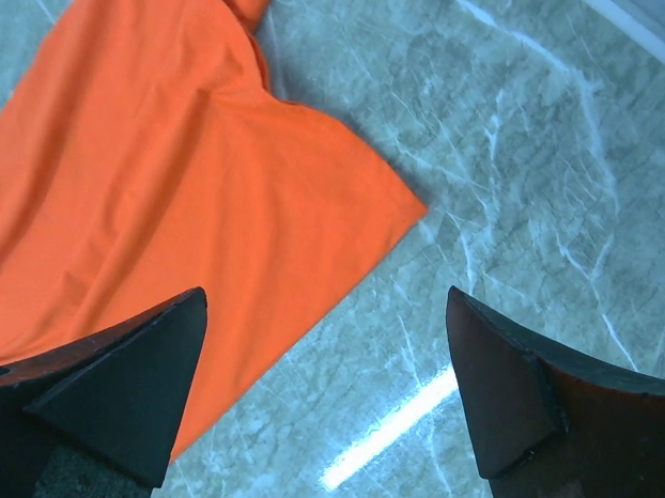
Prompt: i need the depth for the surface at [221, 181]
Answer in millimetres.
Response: approx. 319 millimetres

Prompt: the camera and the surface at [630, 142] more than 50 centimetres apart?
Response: no

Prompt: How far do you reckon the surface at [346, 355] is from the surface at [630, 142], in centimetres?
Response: approx. 22.0 centimetres

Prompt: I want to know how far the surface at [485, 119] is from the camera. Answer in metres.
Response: approx. 0.255 metres

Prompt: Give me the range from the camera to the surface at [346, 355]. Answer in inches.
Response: approx. 11.9 inches

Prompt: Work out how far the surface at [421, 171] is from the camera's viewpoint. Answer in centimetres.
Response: approx. 27.1 centimetres

